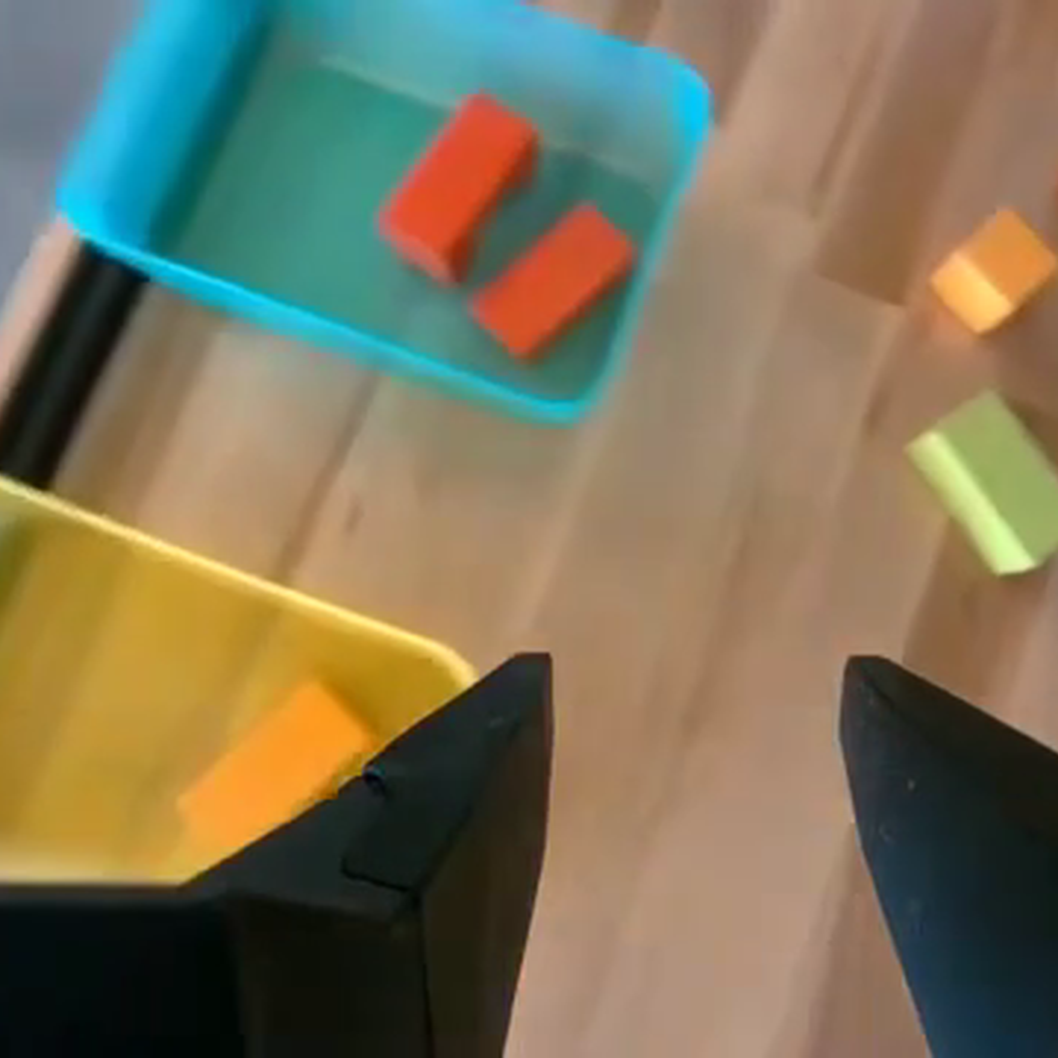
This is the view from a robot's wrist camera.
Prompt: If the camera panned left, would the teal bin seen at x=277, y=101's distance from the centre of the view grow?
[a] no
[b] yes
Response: a

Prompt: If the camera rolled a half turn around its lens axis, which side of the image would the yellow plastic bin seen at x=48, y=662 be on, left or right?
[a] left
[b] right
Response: b

